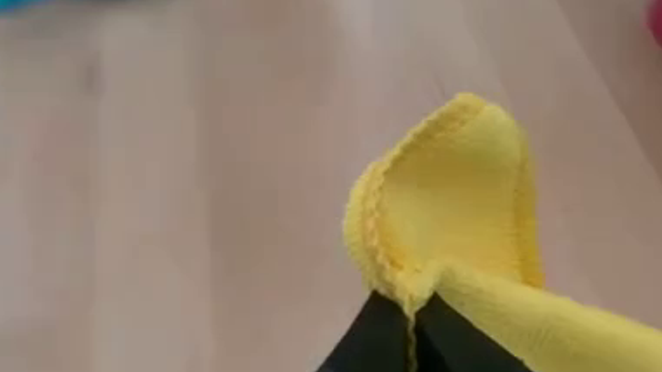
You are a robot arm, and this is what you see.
<question>Where along the depth axis is the surface at (113,188), counting from the camera? Roughly is fine. Say it as you would aloud.</question>
<answer>twenty-five centimetres</answer>
<question>Where along the depth axis is the surface at (473,334), counting from the camera? Roughly is fine. Say it as you would aloud.</question>
<answer>eight centimetres</answer>
<question>Where along the depth axis is the surface at (503,91), counting from the camera? Roughly is fine. Say it as you would aloud.</question>
<answer>twenty-six centimetres</answer>
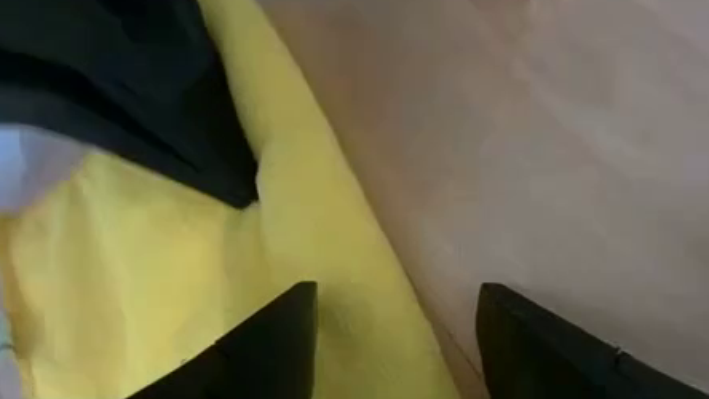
<question>Where along the depth axis is the surface at (64,343), counting from the camera? Roughly is fine. Say it as you would aloud.</question>
<answer>twenty centimetres</answer>
<question>Where along the depth axis is the surface at (476,149), counting from the camera? Roughly is fine. Say it as you would aloud.</question>
<answer>twelve centimetres</answer>
<question>Where along the depth axis is the surface at (580,351), counting from the camera? Roughly is fine. Say it as you would aloud.</question>
<answer>seven centimetres</answer>
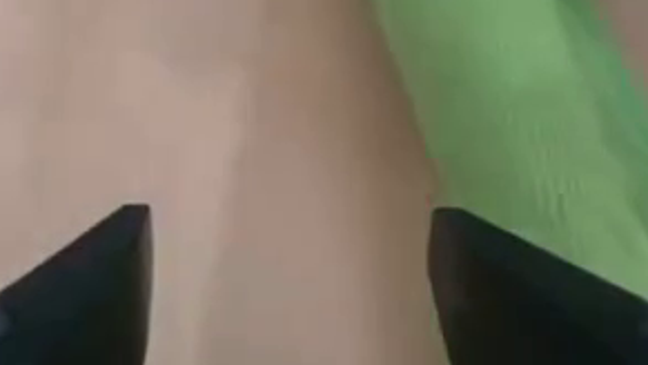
<question>Where along the depth axis is the surface at (633,319), counting from the camera? Roughly is fine. Say it as you would aloud.</question>
<answer>eight centimetres</answer>
<question>Where along the depth axis is the surface at (295,237), counting from the camera? Roughly is fine. Say it as you would aloud.</question>
<answer>eighteen centimetres</answer>
<question>Where along the depth axis is the surface at (154,119), counting from the camera? Roughly is fine. Say it as you would aloud.</question>
<answer>nineteen centimetres</answer>
